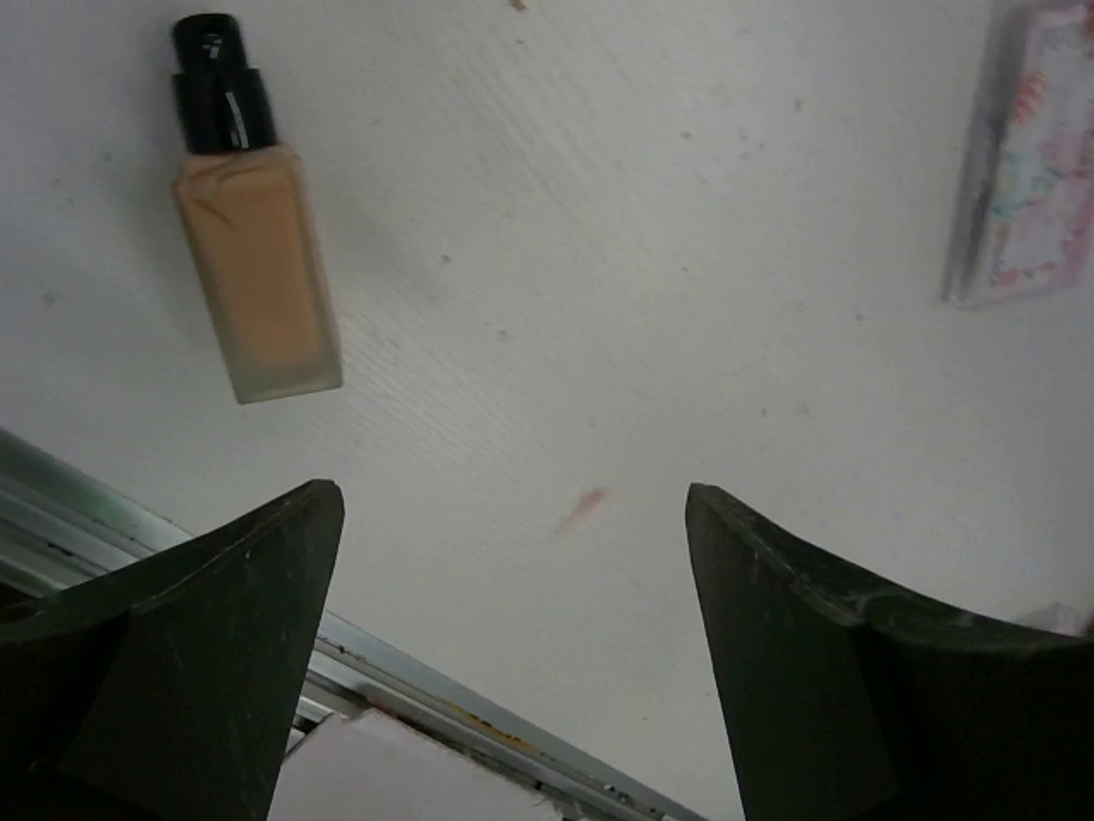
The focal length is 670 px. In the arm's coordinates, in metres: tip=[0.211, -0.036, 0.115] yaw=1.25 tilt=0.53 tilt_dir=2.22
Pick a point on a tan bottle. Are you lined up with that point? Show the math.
Tan bottle: at (241, 197)
Spot straight below the gripper: (431, 341)
Error right in the picture ≈ -0.051 m
Error up in the picture ≈ 0.056 m
Picture right, in the arm's axes = (cos(yaw), sin(yaw)) = (cos(1.25), sin(1.25)) = (0.315, 0.949)
Picture up, in the arm's axes = (-sin(yaw), cos(yaw)) = (-0.949, 0.315)
Move = error right * picture right + error up * picture up = -0.051 * (0.315, 0.949) + 0.056 * (-0.949, 0.315) = (-0.069, -0.031) m
Goal = tip + move = (0.211, -0.036) + (-0.069, -0.031) = (0.142, -0.067) m
Distance to move = sqrt((-0.069)^2 + (-0.031)^2) = 0.076 m
Lined up (within 0.02 m)? 0.076 >= 0.02, so no
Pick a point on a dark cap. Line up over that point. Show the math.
Dark cap: at (223, 101)
Spot straight below the gripper: (431, 341)
Error right in the picture ≈ -0.052 m
Error up in the picture ≈ 0.078 m
Picture right, in the arm's axes = (cos(yaw), sin(yaw)) = (cos(1.25), sin(1.25)) = (0.315, 0.949)
Picture up, in the arm's axes = (-sin(yaw), cos(yaw)) = (-0.949, 0.315)
Move = error right * picture right + error up * picture up = -0.052 * (0.315, 0.949) + 0.078 * (-0.949, 0.315) = (-0.090, -0.025) m
Goal = tip + move = (0.211, -0.036) + (-0.090, -0.025) = (0.121, -0.061) m
Distance to move = sqrt((-0.090)^2 + (-0.025)^2) = 0.093 m
Lined up already (within 0.02 m)? 0.093 >= 0.02, so no
